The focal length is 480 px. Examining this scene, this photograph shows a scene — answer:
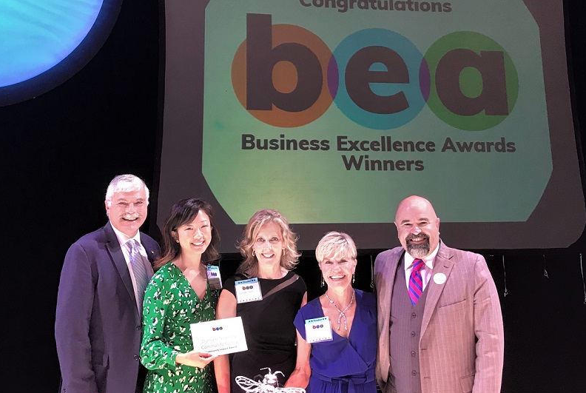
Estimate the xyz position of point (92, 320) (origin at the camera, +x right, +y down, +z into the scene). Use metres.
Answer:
(-0.95, 0.59, 2.28)

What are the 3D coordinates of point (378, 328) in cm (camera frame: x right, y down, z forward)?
(41, 63, 229)

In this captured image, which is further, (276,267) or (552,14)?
(552,14)

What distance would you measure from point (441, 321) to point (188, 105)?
7.01 ft

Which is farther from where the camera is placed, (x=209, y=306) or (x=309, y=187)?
(x=309, y=187)

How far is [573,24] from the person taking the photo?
154 inches

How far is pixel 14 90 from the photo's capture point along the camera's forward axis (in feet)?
10.8

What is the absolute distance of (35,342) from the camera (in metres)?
3.13

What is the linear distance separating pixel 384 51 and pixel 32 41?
2.45 metres

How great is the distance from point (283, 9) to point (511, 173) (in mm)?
2030

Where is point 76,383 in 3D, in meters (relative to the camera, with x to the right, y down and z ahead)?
(-0.97, 0.84, 2.16)

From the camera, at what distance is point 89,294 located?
2.25 meters

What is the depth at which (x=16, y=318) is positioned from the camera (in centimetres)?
313

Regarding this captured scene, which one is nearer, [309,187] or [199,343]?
[199,343]

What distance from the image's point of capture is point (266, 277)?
2.35 metres

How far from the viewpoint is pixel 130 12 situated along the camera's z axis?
3.45 m

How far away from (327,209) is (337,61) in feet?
3.58

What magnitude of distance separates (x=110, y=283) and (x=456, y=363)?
1662mm

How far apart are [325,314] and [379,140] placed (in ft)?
5.13

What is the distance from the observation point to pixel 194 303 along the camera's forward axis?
7.30 ft

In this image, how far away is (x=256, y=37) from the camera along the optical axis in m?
3.40
